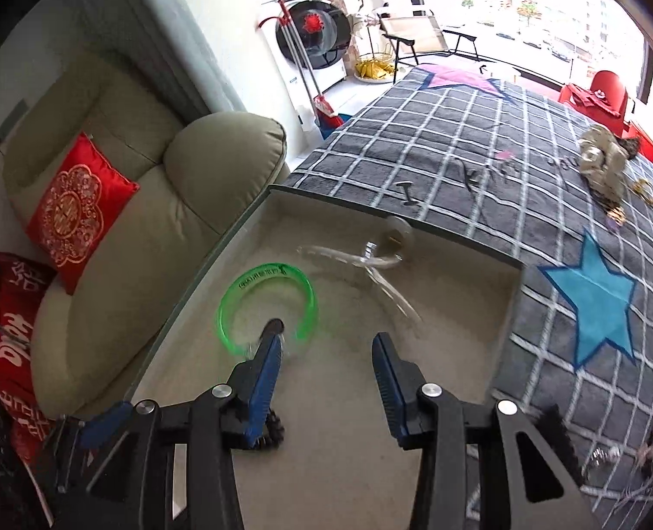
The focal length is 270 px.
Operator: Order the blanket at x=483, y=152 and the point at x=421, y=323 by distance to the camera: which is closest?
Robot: point at x=421, y=323
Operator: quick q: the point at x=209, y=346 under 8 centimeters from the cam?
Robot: no
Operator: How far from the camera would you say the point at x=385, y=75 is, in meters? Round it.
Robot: 1.53
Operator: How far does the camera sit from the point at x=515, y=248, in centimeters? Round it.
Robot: 17
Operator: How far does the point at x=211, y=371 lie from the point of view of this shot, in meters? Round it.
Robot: 0.18
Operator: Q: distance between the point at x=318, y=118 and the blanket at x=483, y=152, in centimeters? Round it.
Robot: 111
